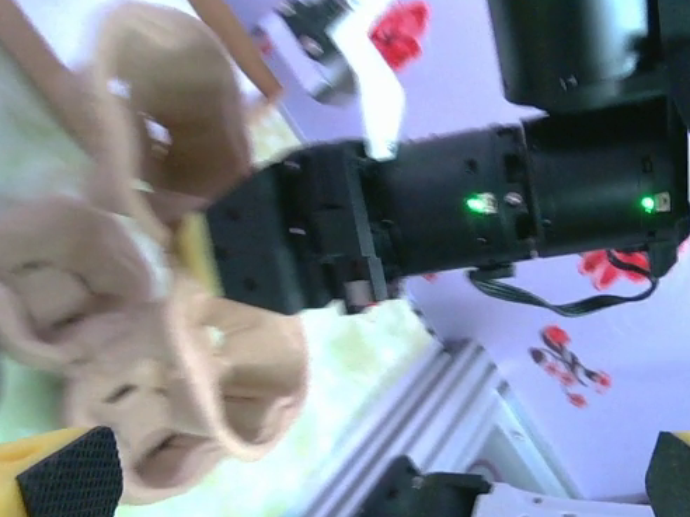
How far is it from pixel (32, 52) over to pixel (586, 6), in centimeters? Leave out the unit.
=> 45
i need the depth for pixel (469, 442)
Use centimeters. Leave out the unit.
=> 64
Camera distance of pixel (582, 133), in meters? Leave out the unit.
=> 0.19
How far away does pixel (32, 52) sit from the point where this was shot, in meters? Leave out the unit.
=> 0.46
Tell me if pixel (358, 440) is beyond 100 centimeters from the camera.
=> No
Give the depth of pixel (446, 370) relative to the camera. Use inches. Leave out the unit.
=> 26
